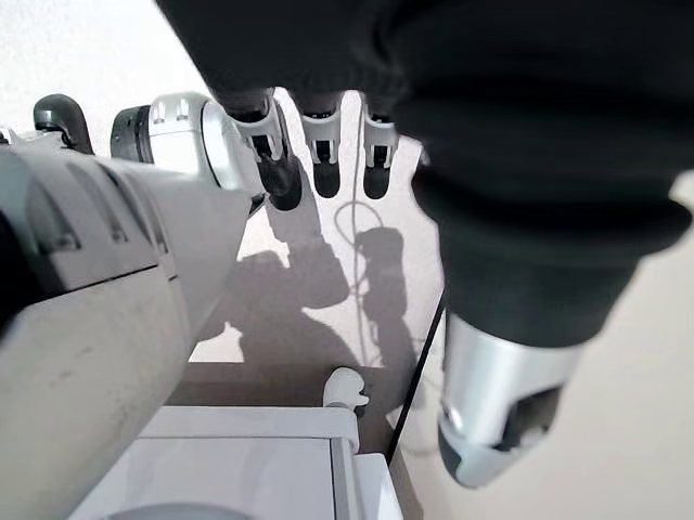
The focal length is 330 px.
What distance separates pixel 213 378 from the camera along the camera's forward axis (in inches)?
31.07

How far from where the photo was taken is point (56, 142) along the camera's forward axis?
501 millimetres

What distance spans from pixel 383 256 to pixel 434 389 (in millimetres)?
333

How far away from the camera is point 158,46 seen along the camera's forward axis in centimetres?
51.9

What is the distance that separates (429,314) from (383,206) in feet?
0.887

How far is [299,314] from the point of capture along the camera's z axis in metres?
0.742

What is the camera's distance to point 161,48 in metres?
0.521

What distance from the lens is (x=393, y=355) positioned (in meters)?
0.785

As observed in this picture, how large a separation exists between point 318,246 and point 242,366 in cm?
34.3

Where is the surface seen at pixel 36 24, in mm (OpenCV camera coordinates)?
(-454, -387, 500)

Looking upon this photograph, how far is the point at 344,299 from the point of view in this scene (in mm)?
734

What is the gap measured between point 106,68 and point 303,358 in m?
0.632

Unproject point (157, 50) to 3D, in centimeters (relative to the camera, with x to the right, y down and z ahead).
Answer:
(-28.1, -35.9, 52.2)

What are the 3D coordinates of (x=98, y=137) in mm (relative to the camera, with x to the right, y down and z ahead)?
(-402, -244, 562)

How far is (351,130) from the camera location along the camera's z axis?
23.88 inches

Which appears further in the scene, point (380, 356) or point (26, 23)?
point (380, 356)

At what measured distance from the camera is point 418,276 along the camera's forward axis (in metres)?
0.724

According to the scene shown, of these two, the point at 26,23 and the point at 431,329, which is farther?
the point at 431,329

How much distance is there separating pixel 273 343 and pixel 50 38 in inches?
25.07

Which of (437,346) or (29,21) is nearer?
(29,21)

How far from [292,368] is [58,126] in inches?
24.02
